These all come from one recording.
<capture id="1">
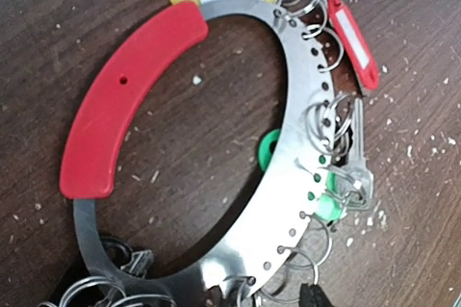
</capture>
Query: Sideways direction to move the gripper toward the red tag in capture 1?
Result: right
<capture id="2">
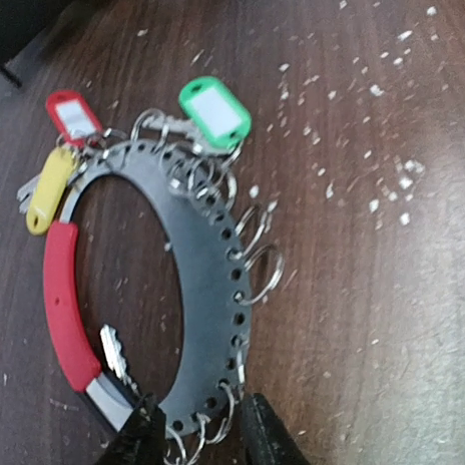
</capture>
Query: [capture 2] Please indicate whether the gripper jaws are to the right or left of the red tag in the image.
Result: right
